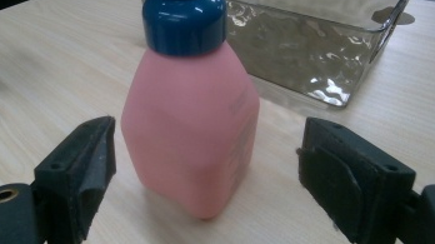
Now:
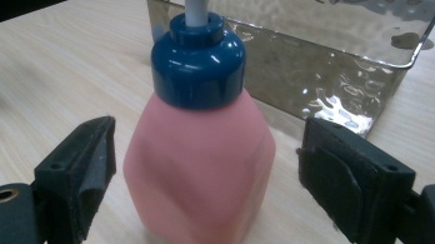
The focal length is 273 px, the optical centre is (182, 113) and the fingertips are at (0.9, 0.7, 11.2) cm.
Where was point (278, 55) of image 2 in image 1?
[265, 29]
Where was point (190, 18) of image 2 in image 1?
out of view
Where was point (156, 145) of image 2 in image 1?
[150, 96]
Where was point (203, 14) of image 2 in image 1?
out of view
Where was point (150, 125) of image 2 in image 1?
[144, 77]
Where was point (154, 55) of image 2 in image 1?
[145, 10]
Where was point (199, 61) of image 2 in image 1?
[184, 11]
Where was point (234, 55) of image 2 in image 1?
[215, 7]
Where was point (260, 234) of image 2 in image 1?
[249, 188]
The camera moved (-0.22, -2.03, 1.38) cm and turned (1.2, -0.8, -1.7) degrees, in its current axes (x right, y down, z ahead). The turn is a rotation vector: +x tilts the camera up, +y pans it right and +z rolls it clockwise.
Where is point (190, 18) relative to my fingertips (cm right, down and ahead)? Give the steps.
In image 1: out of view, so can't triangulate
Depth by eye: about 9.4 cm
Right of the camera = (x - centre x) * depth / focal length = (190 - 182) * 9.4 / 273 = 0.3 cm
Down from the camera = (y - centre y) * depth / focal length = (18 - 113) * 9.4 / 273 = -3.3 cm
From the fingertips = (right, down, depth) - fingertips = (0.3, -3.3, 9.4) - (0.9, 0.7, 11.2) = (-0.6, -4.0, -1.8) cm
Would the fingertips close on that exact spot? no
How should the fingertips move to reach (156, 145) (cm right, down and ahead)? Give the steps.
In image 1: (150, 96)
Lens distortion: small
Without the rotation = (150, 96) rotated by (-1.2, 0.8, 1.7) degrees = (154, 101)
Disparity in y = 101 - 145 = -44 px
Pixels from centre = 101 - 113 = -12 px
Depth = (focal length * move down - pixels from centre * move ahead) / disparity = (273 * (-2.03) - (-12) * 1.38) / (-44) = (-554.19 - (-16.56)) / (-44) = -537.63 / (-44) = 12.2 cm
Right of the camera = (x - centre x) * depth / focal length = (156 - 182) * 12.2 / 273 = -1.2 cm
Down from the camera = (y - centre y) * depth / focal length = (145 - 113) * 12.2 / 273 = 1.4 cm
From the fingertips = (right, down, depth) - fingertips = (-1.2, 1.4, 12.2) - (0.9, 0.7, 11.2) = (-2.1, 0.7, 1.0) cm
Would the fingertips close on that exact spot? maybe
